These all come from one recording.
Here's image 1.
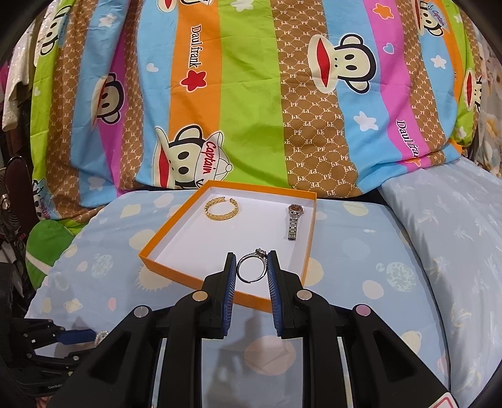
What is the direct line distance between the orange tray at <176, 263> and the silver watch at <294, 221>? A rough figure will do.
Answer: 19 cm
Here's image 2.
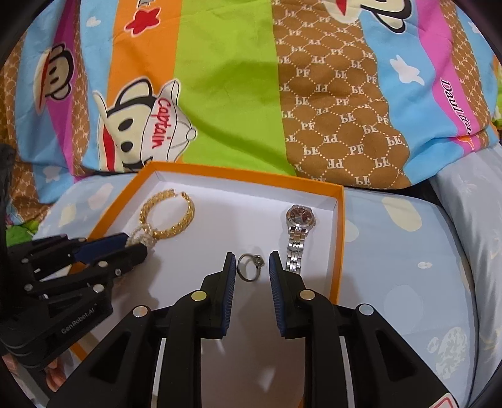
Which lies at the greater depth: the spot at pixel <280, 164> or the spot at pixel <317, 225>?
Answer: the spot at pixel <280, 164>
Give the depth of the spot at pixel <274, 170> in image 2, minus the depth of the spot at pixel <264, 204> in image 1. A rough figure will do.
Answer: -12 cm
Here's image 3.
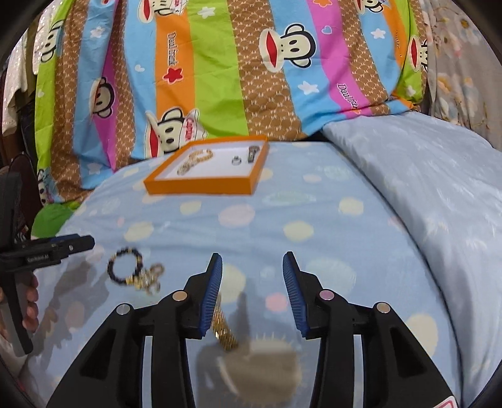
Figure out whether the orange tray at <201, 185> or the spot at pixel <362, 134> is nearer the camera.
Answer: the orange tray at <201, 185>
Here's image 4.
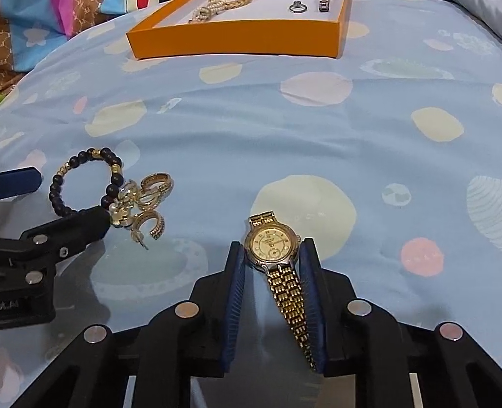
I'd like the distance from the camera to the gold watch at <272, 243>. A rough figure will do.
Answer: 13 cm
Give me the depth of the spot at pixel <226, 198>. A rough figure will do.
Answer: 15 cm
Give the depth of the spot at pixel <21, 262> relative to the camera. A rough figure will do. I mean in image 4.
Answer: 9 cm
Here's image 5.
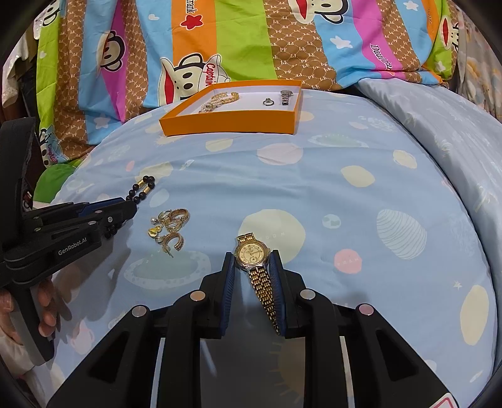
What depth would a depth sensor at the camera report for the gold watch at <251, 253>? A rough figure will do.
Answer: 13 cm
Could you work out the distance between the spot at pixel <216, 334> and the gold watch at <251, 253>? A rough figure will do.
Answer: 7 cm
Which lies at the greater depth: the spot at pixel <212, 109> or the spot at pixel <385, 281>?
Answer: the spot at pixel <212, 109>
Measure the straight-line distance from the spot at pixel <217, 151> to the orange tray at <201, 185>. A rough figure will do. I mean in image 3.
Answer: 19 cm
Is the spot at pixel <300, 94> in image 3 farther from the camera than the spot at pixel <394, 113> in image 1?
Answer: yes
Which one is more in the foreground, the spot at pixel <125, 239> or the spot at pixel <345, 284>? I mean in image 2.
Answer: the spot at pixel <345, 284>
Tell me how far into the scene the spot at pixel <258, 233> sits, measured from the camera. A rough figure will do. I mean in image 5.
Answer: 14 cm
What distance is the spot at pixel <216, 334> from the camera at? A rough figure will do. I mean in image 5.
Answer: 6 cm
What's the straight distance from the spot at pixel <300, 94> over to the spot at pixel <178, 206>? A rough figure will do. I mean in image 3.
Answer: 48 cm
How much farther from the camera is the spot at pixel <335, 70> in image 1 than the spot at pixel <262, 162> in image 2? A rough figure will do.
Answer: 13 cm
